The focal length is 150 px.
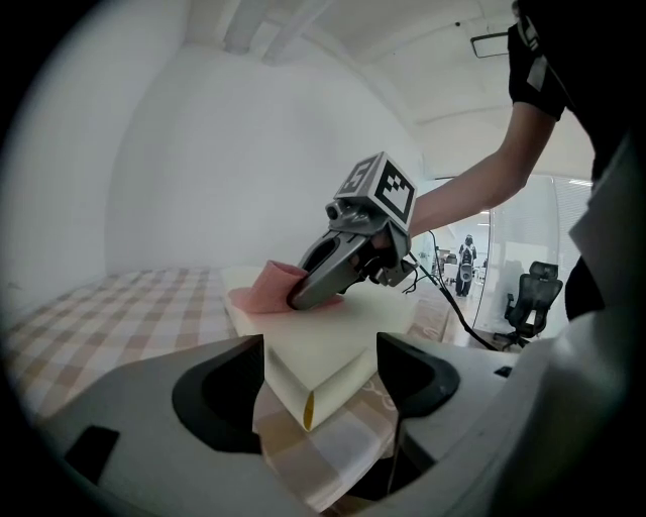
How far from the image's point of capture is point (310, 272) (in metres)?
0.159

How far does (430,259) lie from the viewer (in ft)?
7.492

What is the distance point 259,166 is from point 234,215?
0.812 ft

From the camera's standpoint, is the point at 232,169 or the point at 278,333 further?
the point at 232,169

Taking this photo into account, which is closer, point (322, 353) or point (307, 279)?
point (322, 353)

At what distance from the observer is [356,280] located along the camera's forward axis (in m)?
0.165

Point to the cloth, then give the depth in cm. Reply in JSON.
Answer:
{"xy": [264, 284], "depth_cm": 13.1}

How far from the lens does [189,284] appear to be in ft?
1.096

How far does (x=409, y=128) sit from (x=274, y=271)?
266.0 centimetres

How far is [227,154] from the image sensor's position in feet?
1.606

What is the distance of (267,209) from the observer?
63.6cm

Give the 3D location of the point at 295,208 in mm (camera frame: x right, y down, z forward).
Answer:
(-140, -243, 718)

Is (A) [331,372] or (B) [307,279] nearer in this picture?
(A) [331,372]

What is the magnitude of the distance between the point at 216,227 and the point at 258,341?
60.9 centimetres

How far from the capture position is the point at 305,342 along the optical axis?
112 mm

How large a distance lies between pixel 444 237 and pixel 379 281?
419.2cm

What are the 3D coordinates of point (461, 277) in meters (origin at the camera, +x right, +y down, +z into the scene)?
(2.967, 0.414, 2.603)

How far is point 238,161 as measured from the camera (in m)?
0.522

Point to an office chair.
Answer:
[530, 298]
